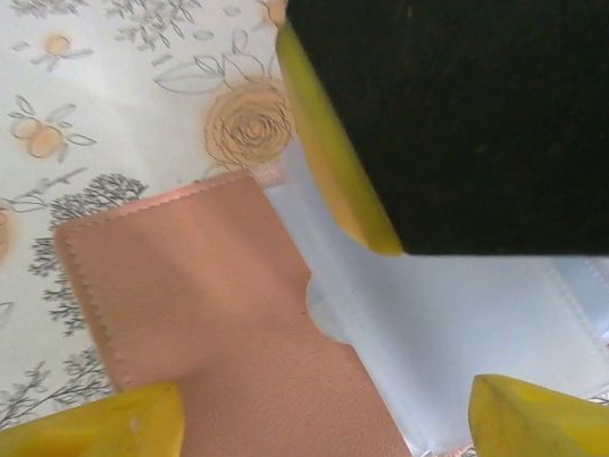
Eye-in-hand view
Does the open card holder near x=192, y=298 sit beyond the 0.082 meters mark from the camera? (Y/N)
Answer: Y
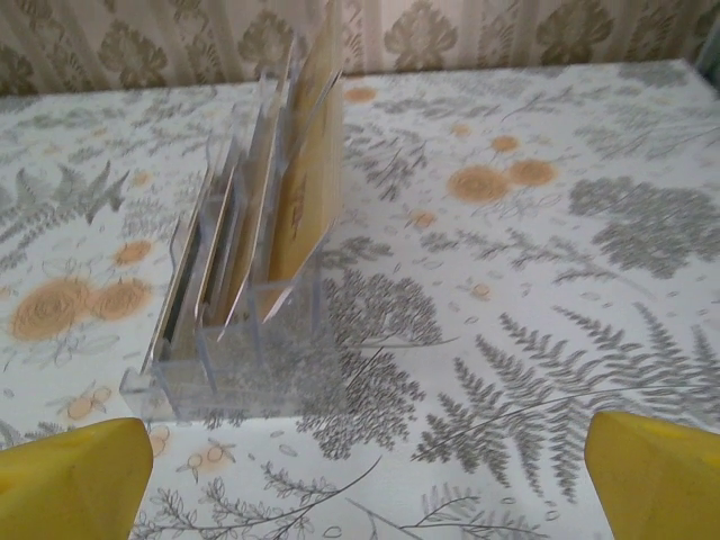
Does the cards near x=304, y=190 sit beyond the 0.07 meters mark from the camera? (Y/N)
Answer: Y
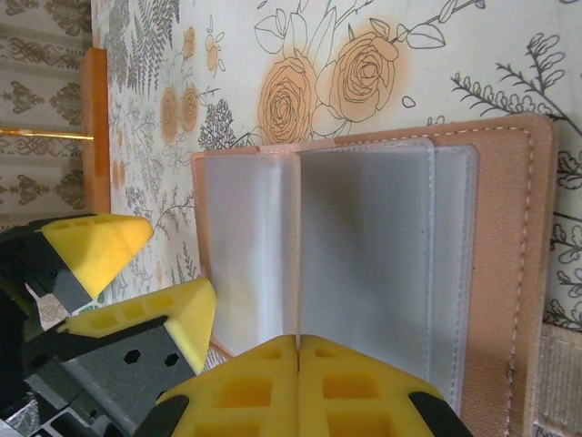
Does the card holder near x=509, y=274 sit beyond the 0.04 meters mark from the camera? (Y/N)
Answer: Y
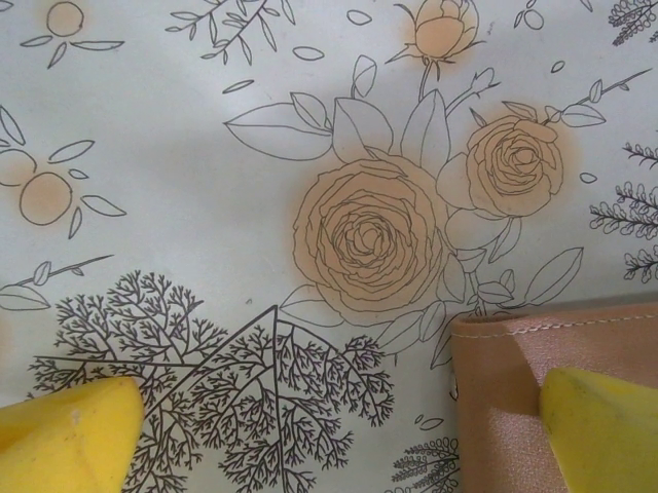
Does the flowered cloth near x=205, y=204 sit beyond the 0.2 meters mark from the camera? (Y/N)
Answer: N
